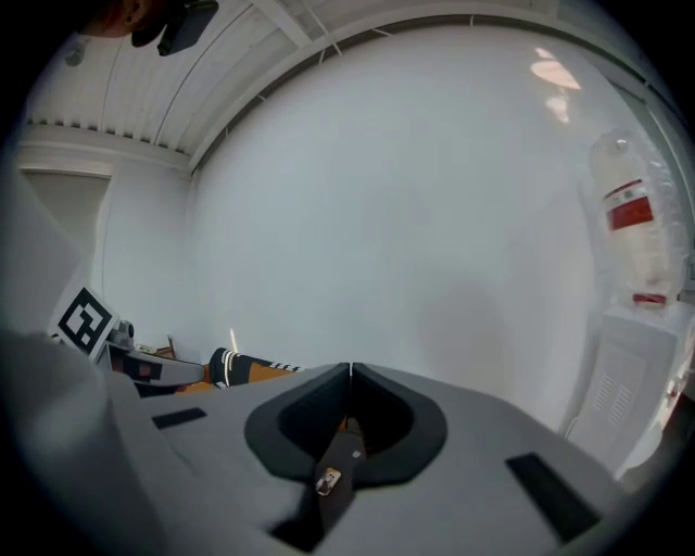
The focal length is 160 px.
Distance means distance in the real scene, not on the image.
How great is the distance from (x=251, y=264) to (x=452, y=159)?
0.991 m

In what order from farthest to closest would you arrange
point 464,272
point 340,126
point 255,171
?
point 255,171 > point 340,126 > point 464,272

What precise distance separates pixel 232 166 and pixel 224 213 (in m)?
0.380

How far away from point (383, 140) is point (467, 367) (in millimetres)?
813

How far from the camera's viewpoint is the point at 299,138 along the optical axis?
65.9cm

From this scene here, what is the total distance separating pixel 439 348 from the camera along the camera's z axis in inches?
17.35

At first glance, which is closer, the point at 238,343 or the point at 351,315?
the point at 351,315

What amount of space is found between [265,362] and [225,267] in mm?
657

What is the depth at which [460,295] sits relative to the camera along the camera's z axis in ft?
1.359

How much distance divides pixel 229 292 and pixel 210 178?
1192mm

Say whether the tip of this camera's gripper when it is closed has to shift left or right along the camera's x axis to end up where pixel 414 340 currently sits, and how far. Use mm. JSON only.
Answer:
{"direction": "right", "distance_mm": 209}

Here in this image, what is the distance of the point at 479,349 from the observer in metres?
0.386

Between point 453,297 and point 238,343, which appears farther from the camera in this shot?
point 238,343

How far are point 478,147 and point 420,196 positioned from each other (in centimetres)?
26.5

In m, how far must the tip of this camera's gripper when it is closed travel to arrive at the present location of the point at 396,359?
0.477

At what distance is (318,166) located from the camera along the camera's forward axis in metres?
0.612

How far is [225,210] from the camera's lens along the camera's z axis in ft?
3.119

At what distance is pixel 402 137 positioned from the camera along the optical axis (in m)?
0.457

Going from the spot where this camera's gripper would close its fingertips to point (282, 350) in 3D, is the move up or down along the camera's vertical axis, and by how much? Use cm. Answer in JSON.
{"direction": "down", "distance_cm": 29.7}

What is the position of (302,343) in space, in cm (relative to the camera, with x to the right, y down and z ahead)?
(-20.7, 28.6, 67.6)

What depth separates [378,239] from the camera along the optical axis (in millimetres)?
518

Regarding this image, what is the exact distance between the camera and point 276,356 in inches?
29.52

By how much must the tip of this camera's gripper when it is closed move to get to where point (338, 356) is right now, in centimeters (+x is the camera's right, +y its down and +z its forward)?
(-3.7, 25.0, 49.1)

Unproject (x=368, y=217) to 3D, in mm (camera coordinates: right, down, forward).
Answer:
(64, -204, 529)

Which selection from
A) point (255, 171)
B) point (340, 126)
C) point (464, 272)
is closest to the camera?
point (464, 272)

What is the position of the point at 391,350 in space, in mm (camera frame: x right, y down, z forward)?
(138, 237, 508)

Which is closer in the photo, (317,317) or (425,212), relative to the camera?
(425,212)
